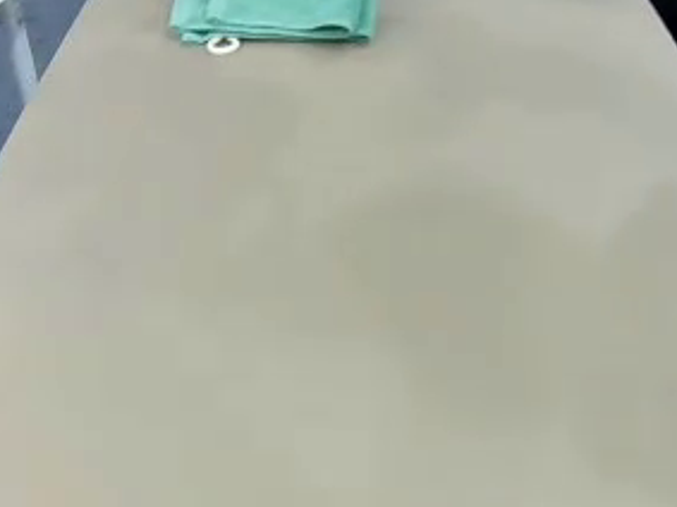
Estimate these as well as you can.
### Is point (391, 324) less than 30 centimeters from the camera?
no

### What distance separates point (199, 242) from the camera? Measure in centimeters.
approximately 57.7 centimeters

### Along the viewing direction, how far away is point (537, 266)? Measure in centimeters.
approximately 55.7 centimeters

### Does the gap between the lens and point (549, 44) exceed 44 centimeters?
yes

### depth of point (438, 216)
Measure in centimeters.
approximately 59.4 centimeters

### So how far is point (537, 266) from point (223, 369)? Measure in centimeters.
approximately 21.4 centimeters

